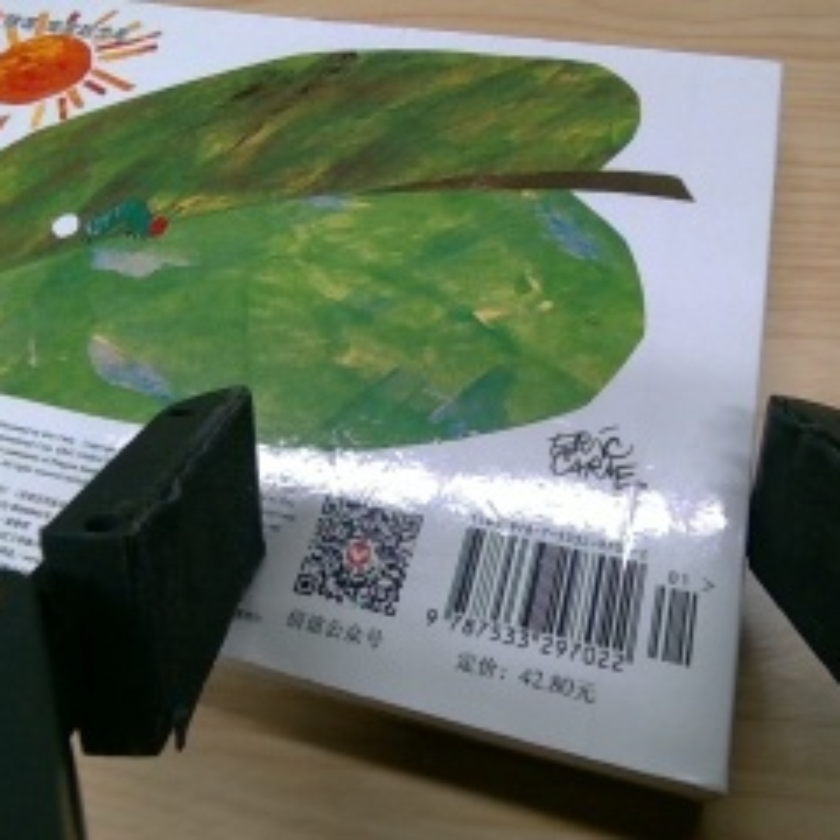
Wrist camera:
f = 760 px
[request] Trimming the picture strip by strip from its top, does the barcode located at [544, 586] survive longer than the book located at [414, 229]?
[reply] yes
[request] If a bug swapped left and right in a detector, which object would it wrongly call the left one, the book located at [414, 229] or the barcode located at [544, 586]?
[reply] the barcode
